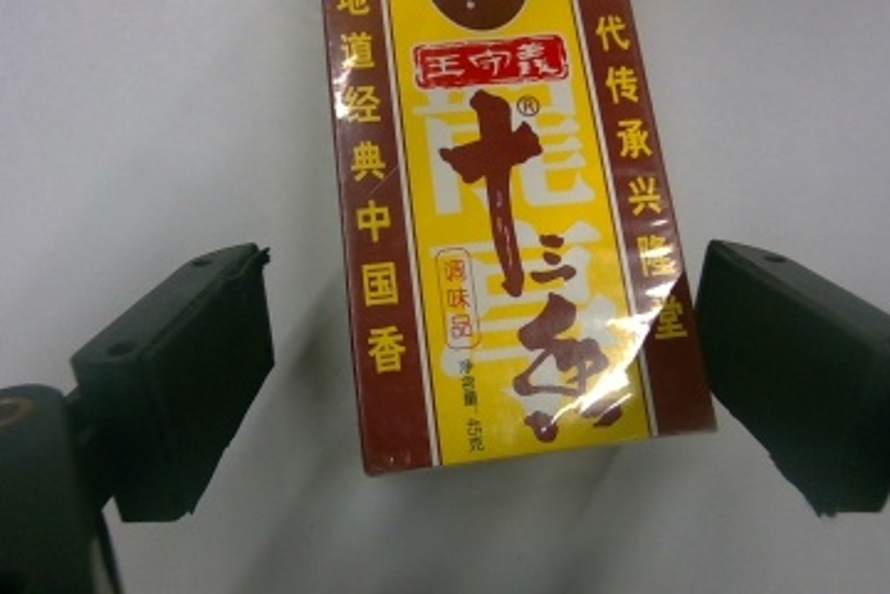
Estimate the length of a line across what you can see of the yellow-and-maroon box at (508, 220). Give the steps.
True size ≈ 5.7 cm
Edge pixels: (345, 238), (670, 203)
Size in pixels = √((670 - 345)² + (238 - 203)²) = 327 px
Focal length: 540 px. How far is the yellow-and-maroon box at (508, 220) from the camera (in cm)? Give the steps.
Distance = focal length · true size / size in pixels = 540 · 5.7 / 327 = 9.4 cm
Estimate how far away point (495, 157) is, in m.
0.095
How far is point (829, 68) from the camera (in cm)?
13.1
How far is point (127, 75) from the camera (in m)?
0.118
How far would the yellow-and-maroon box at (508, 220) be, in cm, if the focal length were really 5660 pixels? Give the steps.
Distance = focal length · true size / size in pixels = 5660 · 5.7 / 327 = 98.7 cm
